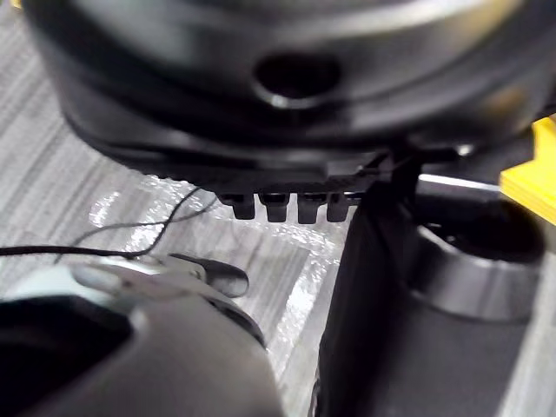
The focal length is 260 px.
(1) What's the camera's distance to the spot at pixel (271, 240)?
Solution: Approx. 630 mm.
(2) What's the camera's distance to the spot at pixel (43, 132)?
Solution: Approx. 569 mm.
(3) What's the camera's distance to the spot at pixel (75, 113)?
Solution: Approx. 48 mm.
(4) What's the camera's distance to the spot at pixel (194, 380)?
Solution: Approx. 103 mm.
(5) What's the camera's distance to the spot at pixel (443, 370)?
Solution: Approx. 45 mm.
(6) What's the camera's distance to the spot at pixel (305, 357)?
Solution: Approx. 640 mm.
